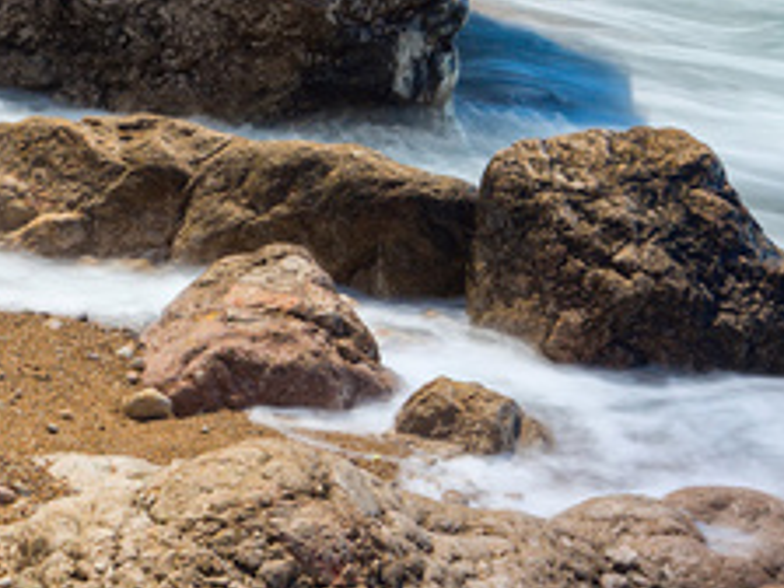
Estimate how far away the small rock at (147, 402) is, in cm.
406.4
